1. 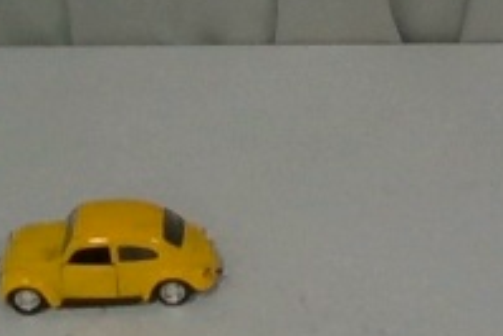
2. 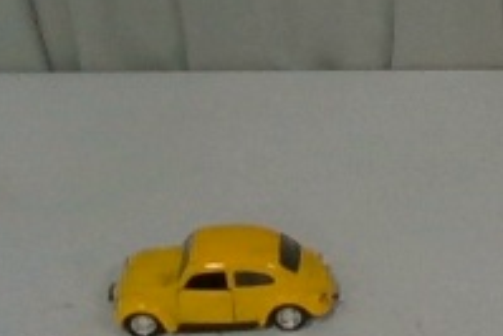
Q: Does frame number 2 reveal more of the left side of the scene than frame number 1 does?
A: yes
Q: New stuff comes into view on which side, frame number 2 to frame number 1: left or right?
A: right
